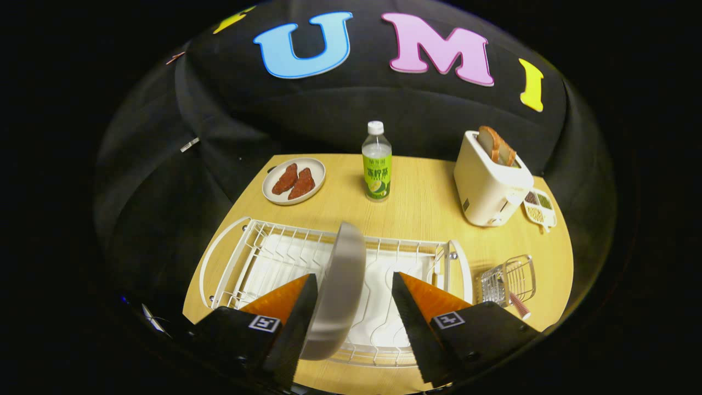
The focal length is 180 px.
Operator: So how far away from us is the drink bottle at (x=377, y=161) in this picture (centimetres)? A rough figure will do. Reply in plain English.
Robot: The drink bottle at (x=377, y=161) has a depth from the camera of 33 cm.
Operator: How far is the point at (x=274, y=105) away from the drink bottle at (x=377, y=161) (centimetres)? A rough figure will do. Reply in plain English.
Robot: Measured point to point, the point at (x=274, y=105) and the drink bottle at (x=377, y=161) are 44 cm apart.
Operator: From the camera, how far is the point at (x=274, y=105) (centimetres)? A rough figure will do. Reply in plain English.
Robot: The camera is separated from the point at (x=274, y=105) by 46 cm.
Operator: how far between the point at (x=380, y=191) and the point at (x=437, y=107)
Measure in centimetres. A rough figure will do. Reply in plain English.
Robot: Measured point to point, the point at (x=380, y=191) and the point at (x=437, y=107) are 36 cm apart.
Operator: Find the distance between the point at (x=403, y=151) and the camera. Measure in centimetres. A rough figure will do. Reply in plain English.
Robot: The camera sees the point at (x=403, y=151) at a depth of 58 cm.
